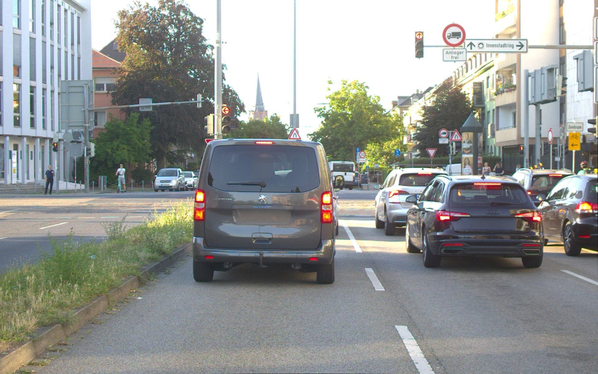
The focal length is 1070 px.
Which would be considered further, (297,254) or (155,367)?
(297,254)

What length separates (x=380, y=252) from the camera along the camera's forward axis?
19.7 metres

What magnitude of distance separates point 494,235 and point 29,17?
6877 centimetres

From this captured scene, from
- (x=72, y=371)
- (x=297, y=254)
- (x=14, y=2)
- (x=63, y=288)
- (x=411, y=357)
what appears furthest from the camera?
(x=14, y=2)

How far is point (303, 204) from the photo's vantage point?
13341mm

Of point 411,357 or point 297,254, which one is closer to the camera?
point 411,357

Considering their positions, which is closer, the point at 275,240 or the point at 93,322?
the point at 93,322

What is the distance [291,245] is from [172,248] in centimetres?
389

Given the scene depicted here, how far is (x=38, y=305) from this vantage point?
10.00 m

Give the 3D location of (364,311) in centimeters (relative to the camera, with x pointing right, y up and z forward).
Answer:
(73, -138, 1157)

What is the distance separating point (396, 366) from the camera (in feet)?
27.4

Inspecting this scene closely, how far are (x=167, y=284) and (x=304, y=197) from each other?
2.16 metres

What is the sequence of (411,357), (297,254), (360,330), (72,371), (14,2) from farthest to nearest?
(14,2), (297,254), (360,330), (411,357), (72,371)

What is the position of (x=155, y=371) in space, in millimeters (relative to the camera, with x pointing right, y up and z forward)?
(-1068, -1417, 8069)

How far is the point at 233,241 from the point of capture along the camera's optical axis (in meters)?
13.4

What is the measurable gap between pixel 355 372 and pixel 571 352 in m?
2.11

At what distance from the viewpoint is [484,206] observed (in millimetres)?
15614

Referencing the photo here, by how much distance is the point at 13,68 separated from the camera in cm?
7710

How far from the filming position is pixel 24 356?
802 cm

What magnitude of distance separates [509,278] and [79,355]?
318 inches

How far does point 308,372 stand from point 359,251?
11.6 metres

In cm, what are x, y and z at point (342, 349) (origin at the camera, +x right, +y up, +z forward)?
(39, -142, 919)

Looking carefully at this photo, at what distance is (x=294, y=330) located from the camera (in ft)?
33.5
